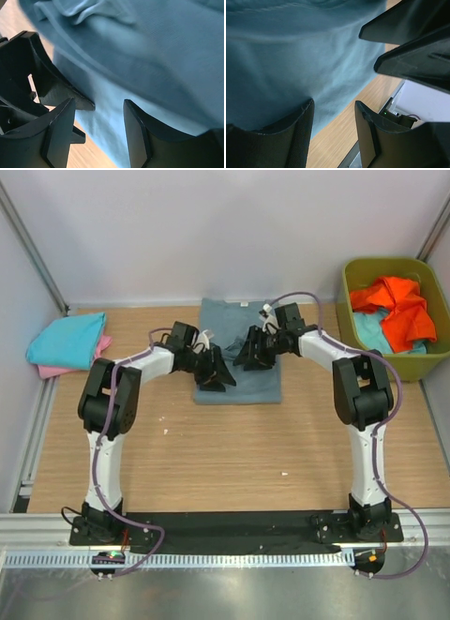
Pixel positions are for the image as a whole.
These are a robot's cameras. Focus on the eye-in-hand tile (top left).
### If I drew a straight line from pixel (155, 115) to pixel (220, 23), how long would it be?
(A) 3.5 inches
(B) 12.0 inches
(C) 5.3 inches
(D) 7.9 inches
A

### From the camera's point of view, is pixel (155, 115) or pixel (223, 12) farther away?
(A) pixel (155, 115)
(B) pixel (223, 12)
A

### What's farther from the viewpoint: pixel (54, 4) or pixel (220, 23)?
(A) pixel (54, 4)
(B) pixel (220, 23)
A

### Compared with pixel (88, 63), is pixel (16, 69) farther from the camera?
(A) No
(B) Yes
B

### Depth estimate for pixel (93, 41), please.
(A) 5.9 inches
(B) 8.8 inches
A

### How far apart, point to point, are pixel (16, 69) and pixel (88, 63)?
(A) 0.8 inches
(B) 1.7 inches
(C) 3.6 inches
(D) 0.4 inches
C

